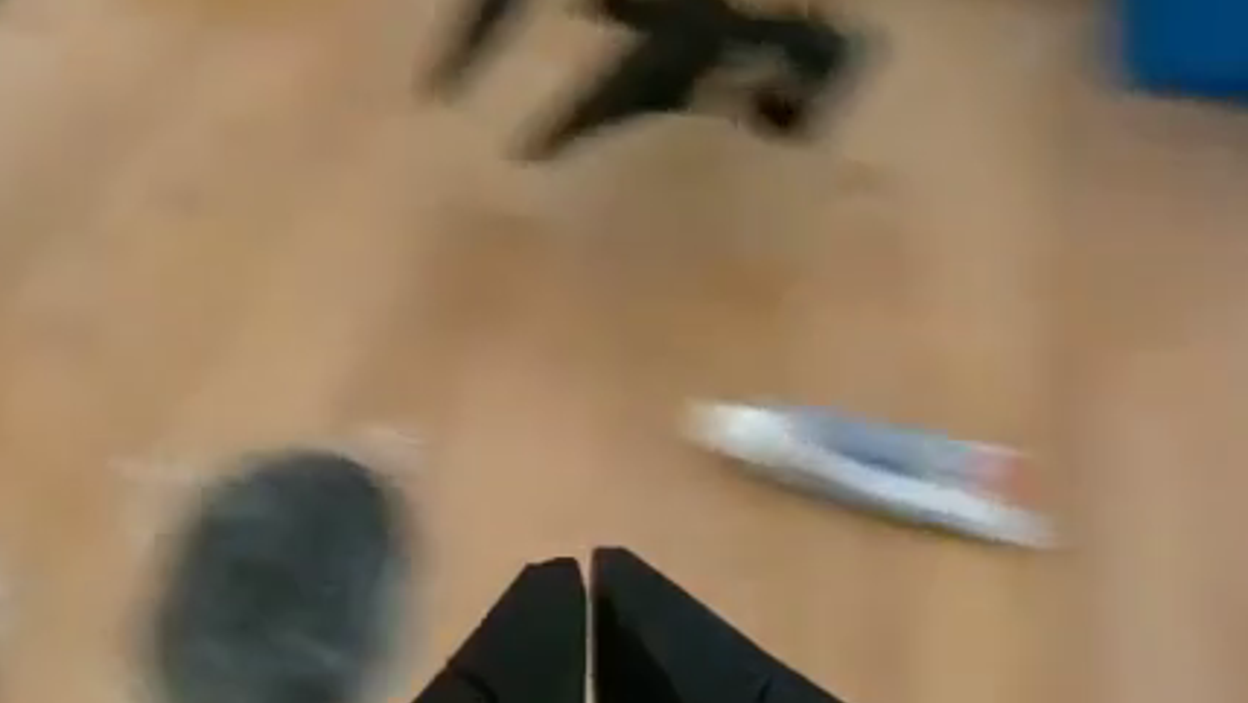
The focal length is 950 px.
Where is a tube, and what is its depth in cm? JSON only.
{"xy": [876, 468], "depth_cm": 30.0}
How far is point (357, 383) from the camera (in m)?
0.334
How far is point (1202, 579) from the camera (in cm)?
29.0
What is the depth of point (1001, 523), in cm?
29.6
